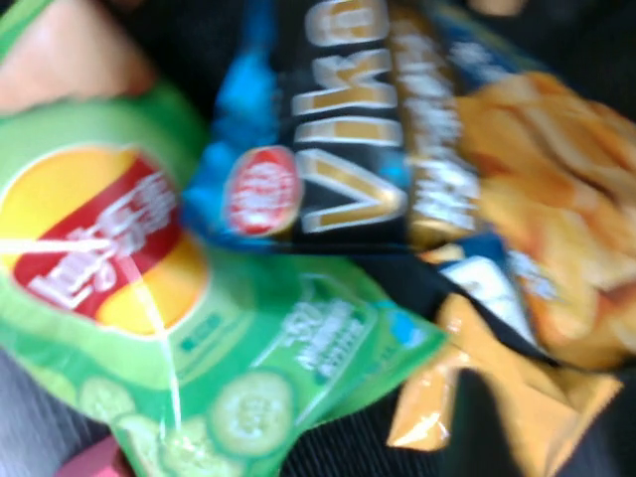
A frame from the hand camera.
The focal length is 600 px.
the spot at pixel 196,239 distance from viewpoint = 19 cm
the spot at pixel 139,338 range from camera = 19 cm
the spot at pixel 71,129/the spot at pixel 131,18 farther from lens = the spot at pixel 131,18
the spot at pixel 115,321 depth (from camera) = 19 cm
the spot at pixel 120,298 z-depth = 19 cm
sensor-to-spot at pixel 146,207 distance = 19 cm
